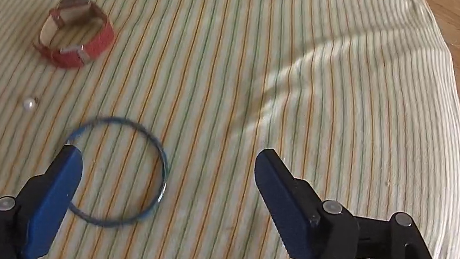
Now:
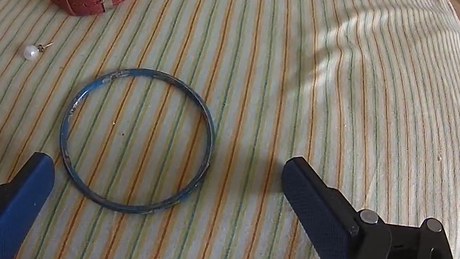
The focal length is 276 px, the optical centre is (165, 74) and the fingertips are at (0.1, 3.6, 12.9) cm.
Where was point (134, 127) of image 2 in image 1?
[109, 164]
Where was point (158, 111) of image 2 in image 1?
[126, 151]
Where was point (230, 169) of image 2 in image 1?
[179, 196]
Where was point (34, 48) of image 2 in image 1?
[31, 99]
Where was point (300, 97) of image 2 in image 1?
[243, 137]
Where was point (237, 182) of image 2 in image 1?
[184, 206]
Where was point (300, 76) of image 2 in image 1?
[245, 118]
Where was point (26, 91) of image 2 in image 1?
[28, 135]
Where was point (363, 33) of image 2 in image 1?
[318, 66]
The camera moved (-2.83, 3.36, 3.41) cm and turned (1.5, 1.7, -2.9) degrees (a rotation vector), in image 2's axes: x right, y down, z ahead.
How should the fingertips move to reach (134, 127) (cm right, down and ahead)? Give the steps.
In image 1: (109, 164)
Lens distortion: too large to triangulate
Depth ≈ 12.5 cm
Right of the camera = (x − centre x) × depth ÷ focal length = (134 − 165) × 12.5 ÷ 276 = -1.4 cm
Down from the camera = (y − centre y) × depth ÷ focal length = (127 − 74) × 12.5 ÷ 276 = 2.4 cm
From the fingertips = (right, down, depth) − fingertips = (-1.4, 2.4, 12.5) − (0.1, 3.6, 12.9) = (-1.5, -1.2, -0.4) cm
Is that point where the fingertips would close? maybe
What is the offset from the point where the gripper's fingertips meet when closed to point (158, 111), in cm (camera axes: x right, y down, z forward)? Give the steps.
In image 1: (126, 151)
Lens distortion: too large to triangulate
Depth ≈ 12.9 cm
Right of the camera = (x − centre x) × depth ÷ focal length = (158 − 165) × 12.9 ÷ 276 = -0.3 cm
Down from the camera = (y − centre y) × depth ÷ focal length = (111 − 74) × 12.9 ÷ 276 = 1.7 cm
From the fingertips = (right, down, depth) − fingertips = (-0.3, 1.7, 12.9) − (0.1, 3.6, 12.9) = (-0.4, -1.9, 0.0) cm
Is that point where the fingertips would close? no
